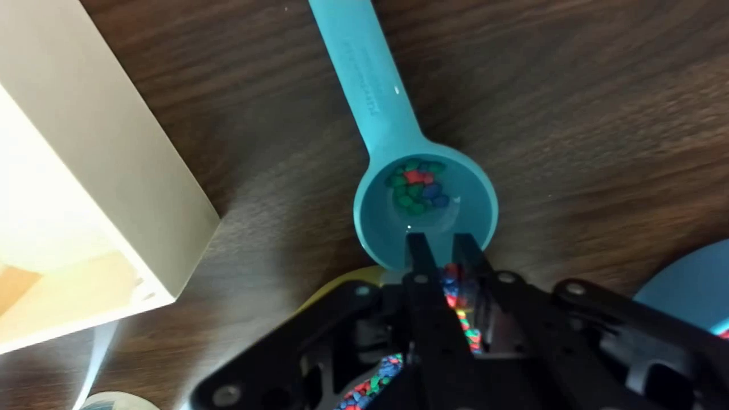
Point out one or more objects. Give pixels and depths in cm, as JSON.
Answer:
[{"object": "blue ladle", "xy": [393, 134], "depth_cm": 16.6}]

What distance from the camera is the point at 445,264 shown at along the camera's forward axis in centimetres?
18.5

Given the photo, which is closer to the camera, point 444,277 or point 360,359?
point 360,359

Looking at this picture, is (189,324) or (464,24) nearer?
(464,24)

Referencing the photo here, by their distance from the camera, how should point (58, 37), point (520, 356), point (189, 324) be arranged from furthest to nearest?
point (189, 324)
point (58, 37)
point (520, 356)

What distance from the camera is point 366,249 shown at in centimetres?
18.4

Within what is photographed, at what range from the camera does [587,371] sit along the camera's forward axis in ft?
0.263

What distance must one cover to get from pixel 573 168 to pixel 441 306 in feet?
0.443

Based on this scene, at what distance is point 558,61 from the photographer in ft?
0.585

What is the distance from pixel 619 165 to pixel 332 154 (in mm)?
139

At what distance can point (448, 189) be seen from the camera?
0.200 m

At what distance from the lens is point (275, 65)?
0.180 meters

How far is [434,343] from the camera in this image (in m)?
0.091

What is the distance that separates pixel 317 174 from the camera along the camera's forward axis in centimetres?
20.7

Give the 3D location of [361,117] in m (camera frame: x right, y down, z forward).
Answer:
(-0.002, -0.036, 0.165)

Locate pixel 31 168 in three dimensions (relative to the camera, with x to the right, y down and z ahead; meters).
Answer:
(-0.165, -0.020, 0.206)

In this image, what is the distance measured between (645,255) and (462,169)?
0.131 m
